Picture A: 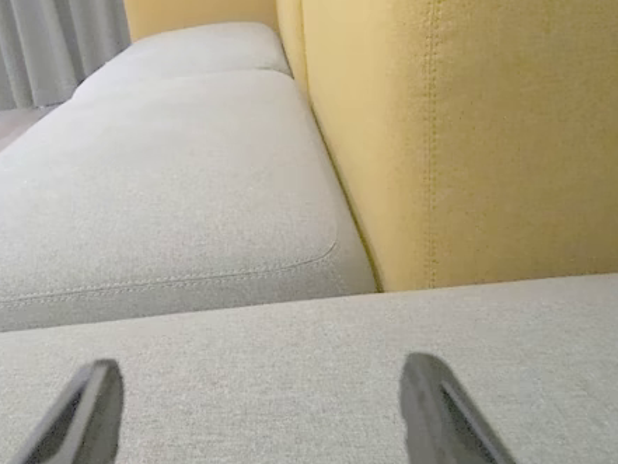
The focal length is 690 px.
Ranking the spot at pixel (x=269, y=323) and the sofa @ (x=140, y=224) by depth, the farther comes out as the sofa @ (x=140, y=224).
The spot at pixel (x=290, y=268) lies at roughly 65.4 cm from the camera.
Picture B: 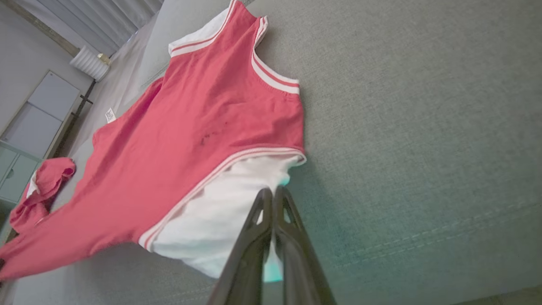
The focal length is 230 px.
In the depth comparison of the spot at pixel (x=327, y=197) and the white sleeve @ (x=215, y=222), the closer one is the white sleeve @ (x=215, y=222).
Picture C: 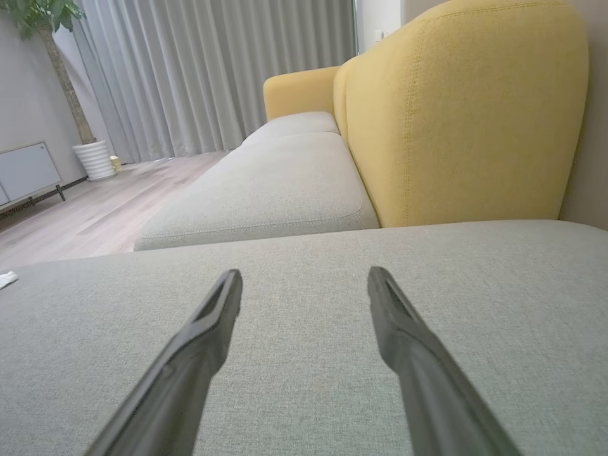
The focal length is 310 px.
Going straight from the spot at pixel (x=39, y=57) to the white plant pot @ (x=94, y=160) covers 106.5 cm.
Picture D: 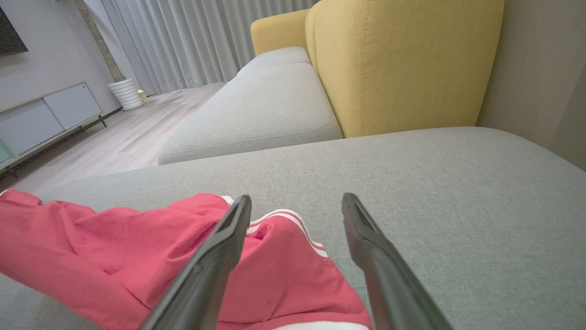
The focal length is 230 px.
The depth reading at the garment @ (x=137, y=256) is 19.3 cm.
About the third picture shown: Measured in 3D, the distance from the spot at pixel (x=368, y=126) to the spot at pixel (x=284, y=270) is 56.9 cm.
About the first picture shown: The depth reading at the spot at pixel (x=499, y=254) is 59.8 cm.
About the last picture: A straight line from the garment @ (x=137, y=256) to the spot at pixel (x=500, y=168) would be 44.2 cm long.
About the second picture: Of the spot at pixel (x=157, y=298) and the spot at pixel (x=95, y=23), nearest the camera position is the spot at pixel (x=157, y=298).
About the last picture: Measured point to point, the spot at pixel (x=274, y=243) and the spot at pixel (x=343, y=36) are 55.7 cm apart.
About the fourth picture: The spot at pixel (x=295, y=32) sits 245.3 cm from the camera.
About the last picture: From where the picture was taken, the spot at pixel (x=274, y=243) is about 18.0 cm away.
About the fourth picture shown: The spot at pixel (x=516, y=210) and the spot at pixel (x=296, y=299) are 25.9 cm apart.
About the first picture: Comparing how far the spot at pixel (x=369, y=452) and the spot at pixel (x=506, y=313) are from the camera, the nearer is the spot at pixel (x=369, y=452).
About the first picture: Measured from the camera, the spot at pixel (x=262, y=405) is 34.9 cm away.
